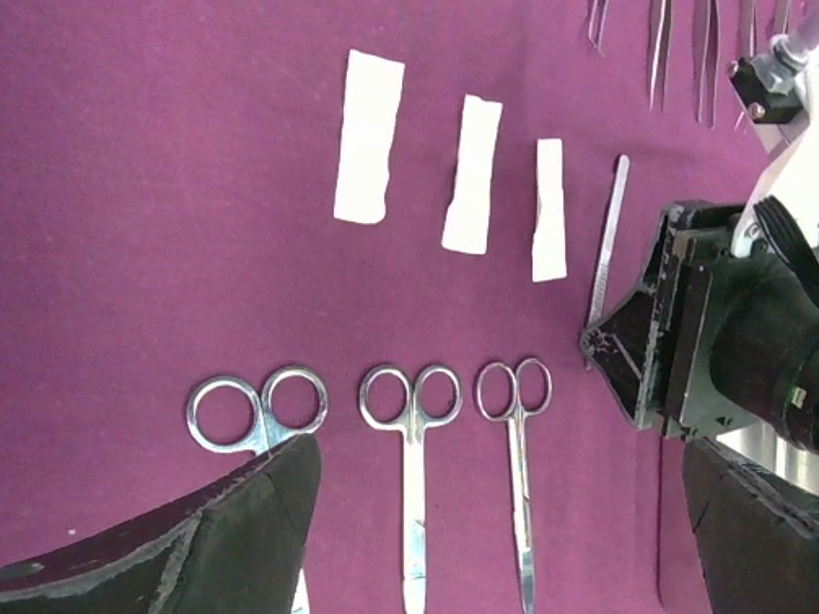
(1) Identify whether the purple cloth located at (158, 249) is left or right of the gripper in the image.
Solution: Left, that's it.
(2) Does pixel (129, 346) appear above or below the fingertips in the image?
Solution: Pixel (129, 346) appears above the fingertips in the image.
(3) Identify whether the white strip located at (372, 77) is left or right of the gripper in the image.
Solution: Left, that's it.
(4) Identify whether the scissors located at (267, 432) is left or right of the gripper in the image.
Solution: Left, that's it.
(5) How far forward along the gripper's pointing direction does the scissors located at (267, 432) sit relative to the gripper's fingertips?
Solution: That'd be 5.9 cm.
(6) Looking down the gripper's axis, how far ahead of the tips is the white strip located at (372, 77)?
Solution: That'd be 18.6 cm.
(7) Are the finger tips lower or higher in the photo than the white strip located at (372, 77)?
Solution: The finger tips are lower in the photo.
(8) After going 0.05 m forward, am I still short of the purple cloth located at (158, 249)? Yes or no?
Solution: Yes.
